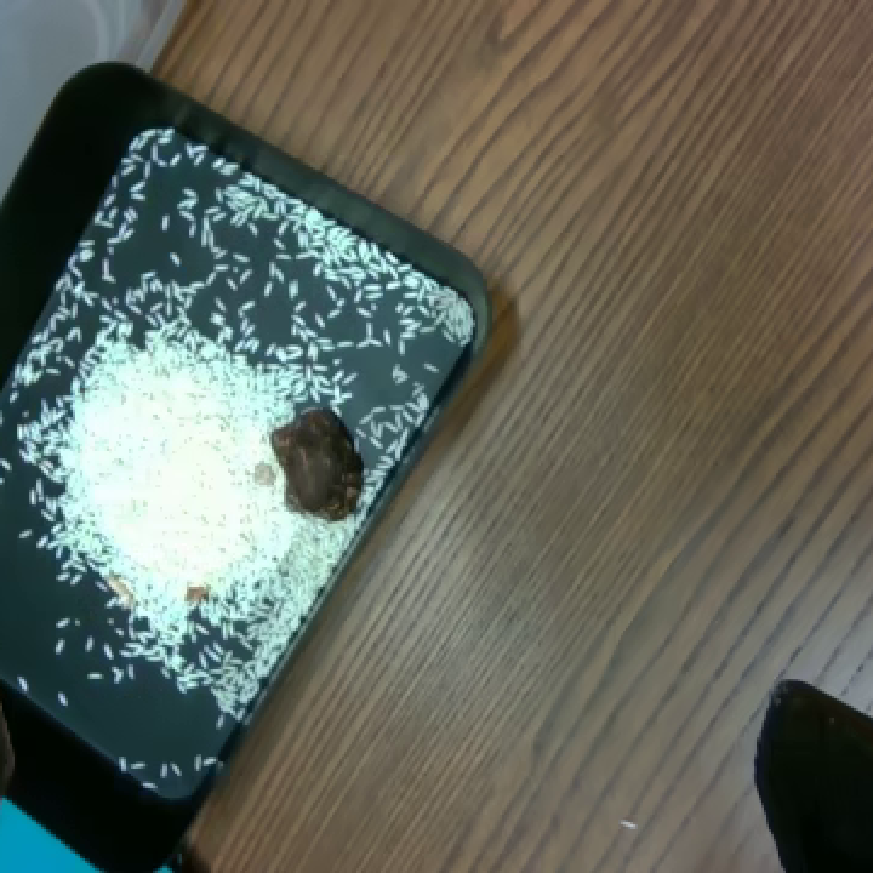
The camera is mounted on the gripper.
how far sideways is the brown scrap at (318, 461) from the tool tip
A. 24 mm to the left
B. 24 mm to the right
A
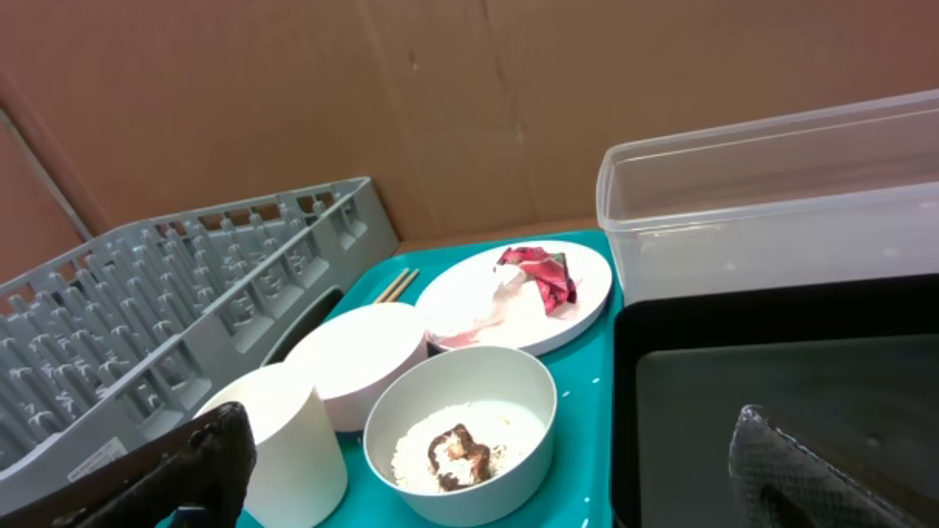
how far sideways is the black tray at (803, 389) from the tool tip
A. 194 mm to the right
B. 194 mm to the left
A
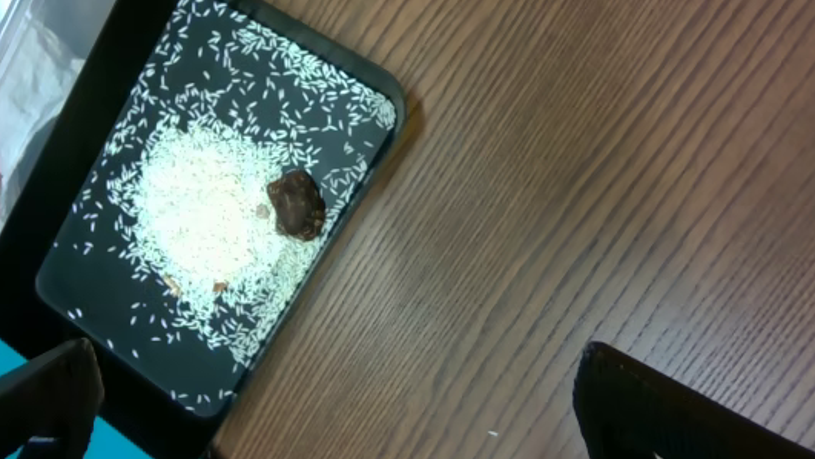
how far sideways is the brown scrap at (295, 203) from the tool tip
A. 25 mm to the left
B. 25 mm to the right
A
